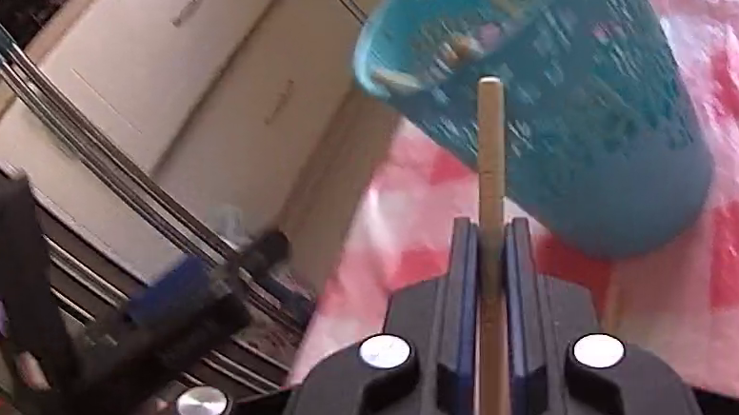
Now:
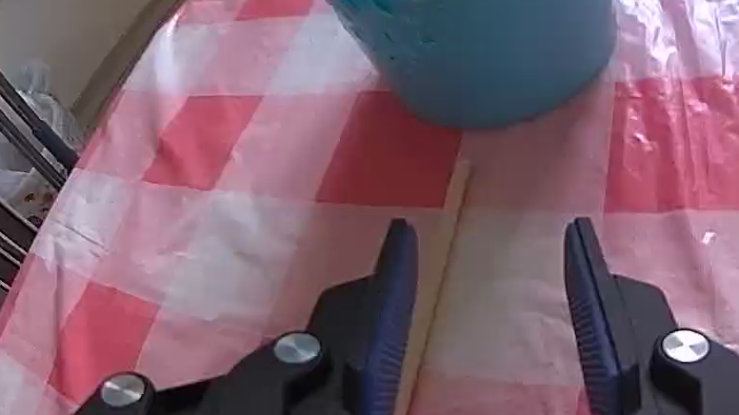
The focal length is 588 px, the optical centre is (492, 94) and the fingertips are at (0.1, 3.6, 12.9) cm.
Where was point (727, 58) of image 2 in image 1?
out of view
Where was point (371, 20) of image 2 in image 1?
[536, 207]
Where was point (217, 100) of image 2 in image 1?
[426, 252]
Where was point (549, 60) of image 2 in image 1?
[664, 204]
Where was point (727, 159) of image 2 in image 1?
out of view
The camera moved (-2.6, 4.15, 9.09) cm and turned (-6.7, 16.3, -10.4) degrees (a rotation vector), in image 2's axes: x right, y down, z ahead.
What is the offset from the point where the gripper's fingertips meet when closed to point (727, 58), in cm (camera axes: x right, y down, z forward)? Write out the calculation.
Same point in image 1: out of view, so can't triangulate
Estimated depth ≈ 21.0 cm
Right of the camera ≈ 8.9 cm
Down from the camera ≈ -1.4 cm
Offset = (right, down, depth) - fingertips = (8.9, -1.4, 21.0) - (0.1, 3.6, 12.9) = (8.8, -5.0, 8.1) cm
Between the fingers? no
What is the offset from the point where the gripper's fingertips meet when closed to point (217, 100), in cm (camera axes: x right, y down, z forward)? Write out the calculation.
Same point in image 1: (426, 252)
Lens distortion: too large to triangulate
Estimated depth ≈ 27.7 cm
Right of the camera ≈ -14.1 cm
Down from the camera ≈ 0.3 cm
Offset = (right, down, depth) - fingertips = (-14.1, 0.3, 27.7) - (0.1, 3.6, 12.9) = (-14.2, -3.3, 14.8) cm
Between the fingers? no
